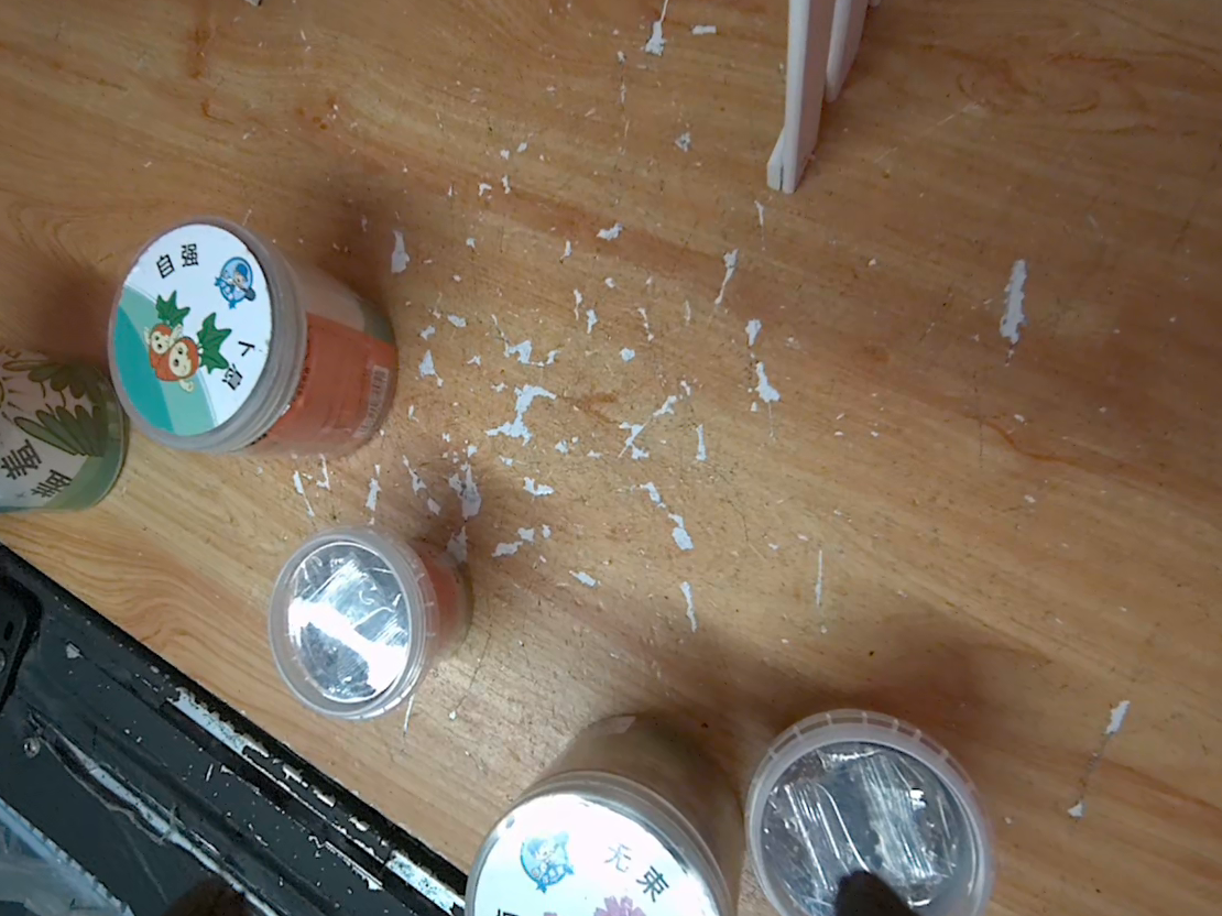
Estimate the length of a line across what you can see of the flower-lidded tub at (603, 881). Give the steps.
Actual size ≈ 8.3 cm
Edges: (467, 886), (735, 913)
Size in pixels = √((735 − 467)² + (913 − 886)²) = 269 px
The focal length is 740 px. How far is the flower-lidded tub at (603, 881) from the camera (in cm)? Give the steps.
Distance from the camera = focal length × actual size ÷ size in pixels = 740 × 8.3 ÷ 269 = 22.8 cm
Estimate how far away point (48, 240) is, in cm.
42.4
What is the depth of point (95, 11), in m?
0.417
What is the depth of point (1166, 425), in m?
0.253
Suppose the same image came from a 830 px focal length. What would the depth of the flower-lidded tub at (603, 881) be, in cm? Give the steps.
Distance from the camera = focal length × actual size ÷ size in pixels = 830 × 8.3 ÷ 269 = 25.6 cm
